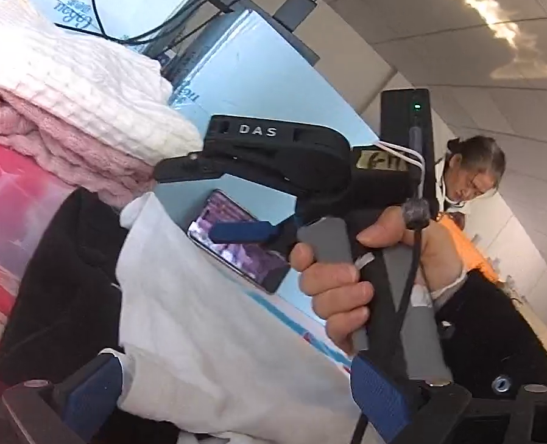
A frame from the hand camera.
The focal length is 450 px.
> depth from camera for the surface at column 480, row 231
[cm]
Approx. 505.0 cm.
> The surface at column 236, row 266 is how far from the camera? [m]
Approx. 0.622 m.
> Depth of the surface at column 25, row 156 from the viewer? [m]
Approx. 0.361 m.
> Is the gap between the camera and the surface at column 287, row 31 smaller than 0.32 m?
No.
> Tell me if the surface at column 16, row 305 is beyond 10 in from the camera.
No.
